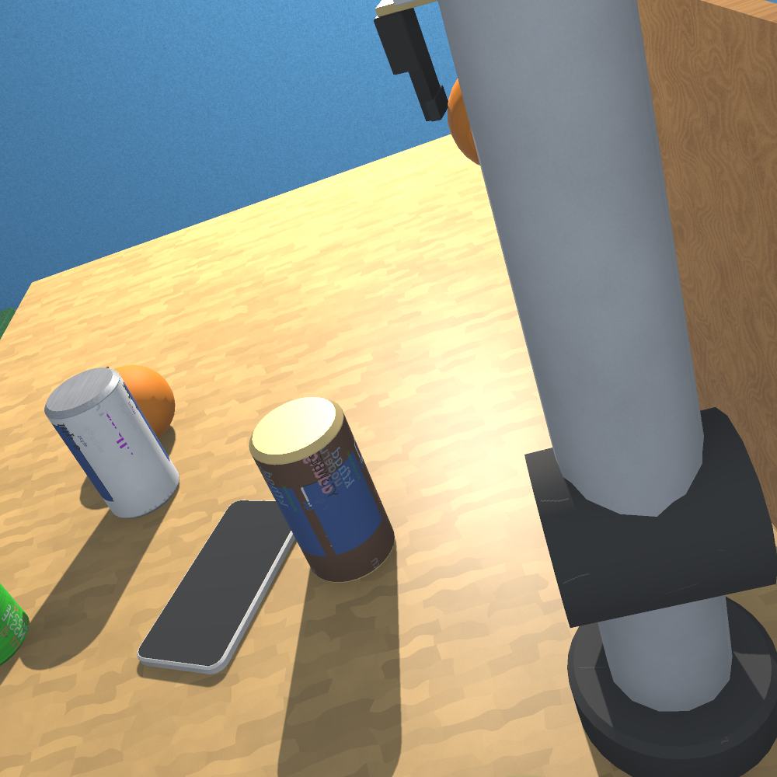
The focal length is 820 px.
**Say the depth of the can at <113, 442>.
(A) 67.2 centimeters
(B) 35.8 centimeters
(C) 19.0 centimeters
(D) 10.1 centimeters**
A

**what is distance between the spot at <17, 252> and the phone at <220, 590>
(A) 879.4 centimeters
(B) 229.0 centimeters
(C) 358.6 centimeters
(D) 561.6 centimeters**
C

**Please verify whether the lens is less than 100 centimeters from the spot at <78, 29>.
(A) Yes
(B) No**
B

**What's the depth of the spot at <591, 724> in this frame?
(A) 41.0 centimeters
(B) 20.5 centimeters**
A

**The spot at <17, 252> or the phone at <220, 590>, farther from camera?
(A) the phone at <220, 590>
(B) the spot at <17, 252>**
B

